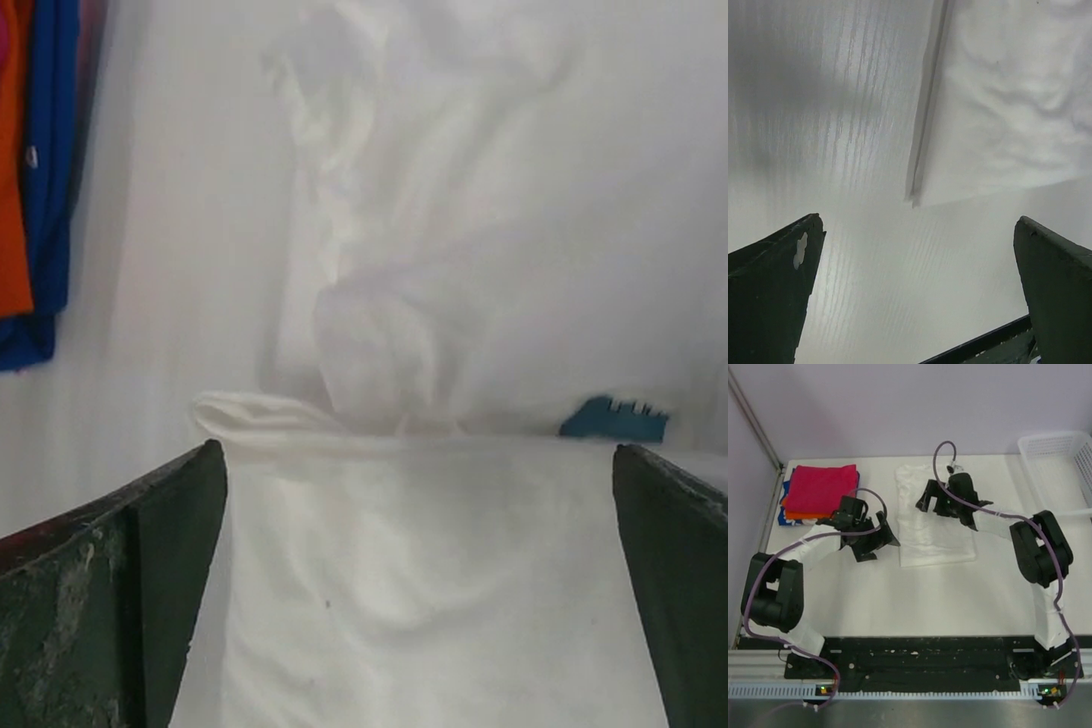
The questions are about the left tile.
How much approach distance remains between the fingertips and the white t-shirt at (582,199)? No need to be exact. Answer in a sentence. Along the gripper's pointing direction, the white t-shirt at (582,199) lies ahead of the fingertips by 3 inches.
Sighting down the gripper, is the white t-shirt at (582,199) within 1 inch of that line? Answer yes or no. no
